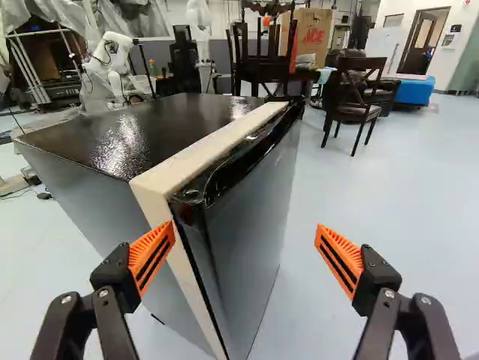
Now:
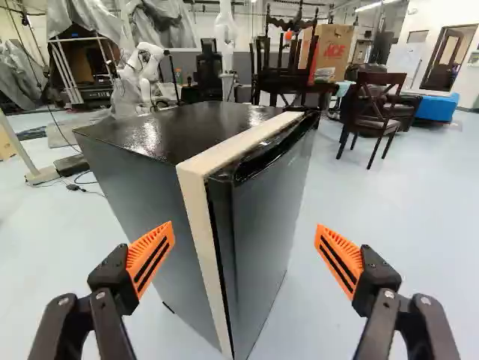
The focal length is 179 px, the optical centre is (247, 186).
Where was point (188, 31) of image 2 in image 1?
[159, 19]
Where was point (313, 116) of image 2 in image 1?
[298, 106]
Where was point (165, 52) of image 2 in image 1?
[134, 41]
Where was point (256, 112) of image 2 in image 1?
[237, 103]
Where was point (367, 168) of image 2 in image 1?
[351, 155]
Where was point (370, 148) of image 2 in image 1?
[353, 135]
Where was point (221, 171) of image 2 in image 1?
[189, 185]
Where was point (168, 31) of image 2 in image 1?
[138, 20]
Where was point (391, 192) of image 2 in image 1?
[375, 178]
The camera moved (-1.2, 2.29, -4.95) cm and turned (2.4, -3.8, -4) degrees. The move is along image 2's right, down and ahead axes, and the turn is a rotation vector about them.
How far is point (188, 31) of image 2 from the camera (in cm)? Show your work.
In image 1: (159, 19)
Lens distortion: small
Without the rotation = (159, 19) rotated by (-2.4, 3.8, 4) degrees = (187, 32)
Disparity in x = 187 - 188 = -1 px, too small to triangulate
Depth ≈ 316.8 cm
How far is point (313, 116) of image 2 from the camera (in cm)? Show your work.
In image 1: (298, 106)
Lens distortion: small
Without the rotation = (298, 106) rotated by (-2.4, 3.8, 4) degrees = (315, 117)
Disparity in x = 315 - 313 = 2 px, too small to triangulate
Depth ≈ 51.1 cm
